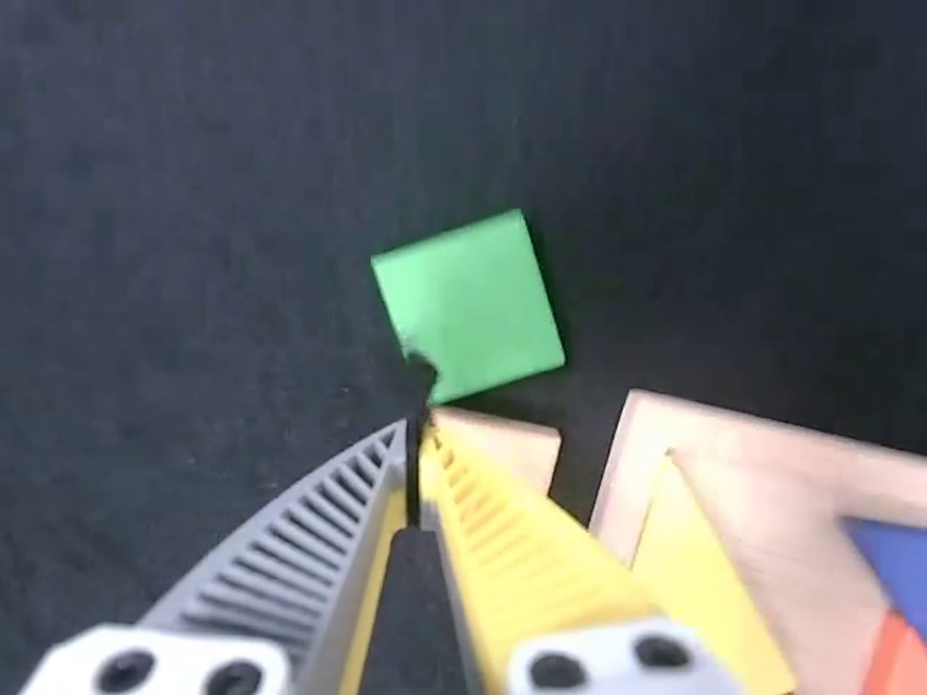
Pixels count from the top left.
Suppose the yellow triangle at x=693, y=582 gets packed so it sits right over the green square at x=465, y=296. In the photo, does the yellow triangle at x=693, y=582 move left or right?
Left.
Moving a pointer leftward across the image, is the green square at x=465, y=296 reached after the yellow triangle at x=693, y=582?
Yes.
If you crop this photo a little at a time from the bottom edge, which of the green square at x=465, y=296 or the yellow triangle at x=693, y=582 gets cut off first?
The yellow triangle.
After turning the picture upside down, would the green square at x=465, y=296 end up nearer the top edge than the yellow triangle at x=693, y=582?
No.
